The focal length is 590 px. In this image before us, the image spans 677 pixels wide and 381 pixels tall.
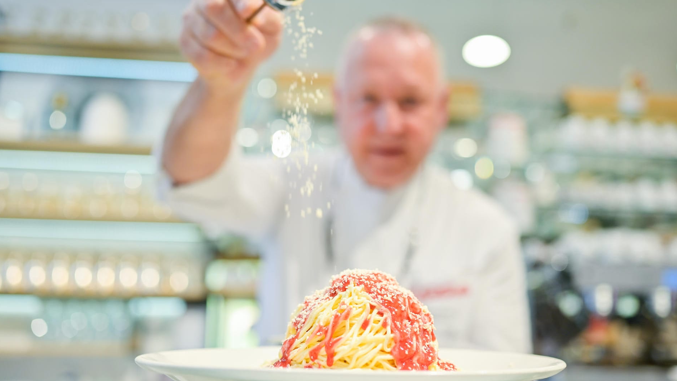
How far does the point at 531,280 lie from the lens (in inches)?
142

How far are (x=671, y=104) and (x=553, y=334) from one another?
1.92 meters

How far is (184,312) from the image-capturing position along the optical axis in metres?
3.56

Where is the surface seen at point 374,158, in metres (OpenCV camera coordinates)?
(0.10, -0.09, 1.70)

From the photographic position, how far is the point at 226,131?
1.43m

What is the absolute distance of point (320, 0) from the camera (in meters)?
4.66

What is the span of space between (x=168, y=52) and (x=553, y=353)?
9.53 feet

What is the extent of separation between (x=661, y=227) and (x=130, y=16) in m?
3.80

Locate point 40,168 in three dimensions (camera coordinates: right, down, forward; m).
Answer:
(-1.90, -0.14, 3.75)

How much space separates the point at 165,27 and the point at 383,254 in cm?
269

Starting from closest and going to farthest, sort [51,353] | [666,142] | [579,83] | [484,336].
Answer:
[484,336] → [51,353] → [666,142] → [579,83]

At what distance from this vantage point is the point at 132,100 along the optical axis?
13.0 ft

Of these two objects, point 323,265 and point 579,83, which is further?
point 579,83

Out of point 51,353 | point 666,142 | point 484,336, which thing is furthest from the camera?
point 666,142

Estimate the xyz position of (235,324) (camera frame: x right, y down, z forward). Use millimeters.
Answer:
(-621, 811, 3535)

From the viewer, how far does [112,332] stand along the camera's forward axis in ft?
11.7

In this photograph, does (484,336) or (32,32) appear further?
(32,32)

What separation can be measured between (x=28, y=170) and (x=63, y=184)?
29 cm

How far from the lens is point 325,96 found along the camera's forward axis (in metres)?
3.78

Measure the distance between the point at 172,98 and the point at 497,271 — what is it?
2.87 metres

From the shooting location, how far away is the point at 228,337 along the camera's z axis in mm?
3531

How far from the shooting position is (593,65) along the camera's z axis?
16.2 feet
